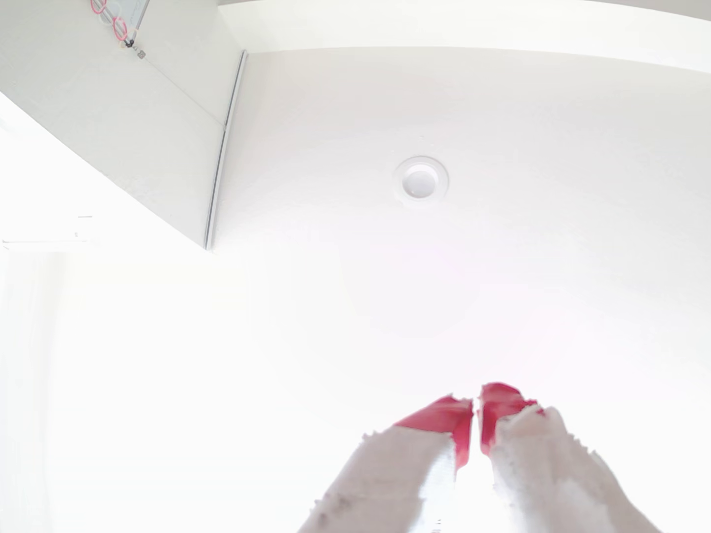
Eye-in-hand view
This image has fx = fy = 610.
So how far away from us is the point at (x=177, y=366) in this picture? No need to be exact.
0.69 m
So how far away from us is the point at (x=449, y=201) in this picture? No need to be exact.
0.67 m
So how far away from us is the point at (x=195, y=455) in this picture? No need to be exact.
0.66 m
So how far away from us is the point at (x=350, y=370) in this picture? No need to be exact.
0.65 m
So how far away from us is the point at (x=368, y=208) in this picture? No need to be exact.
0.69 m
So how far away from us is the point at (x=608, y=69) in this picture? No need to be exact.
0.68 m
